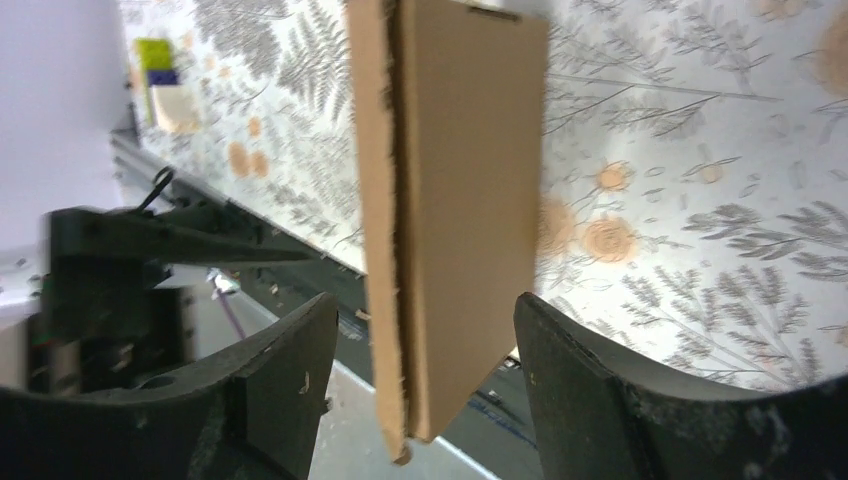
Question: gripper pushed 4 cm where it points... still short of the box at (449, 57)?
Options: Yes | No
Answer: Yes

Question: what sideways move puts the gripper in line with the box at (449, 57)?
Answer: right by 0.9 cm

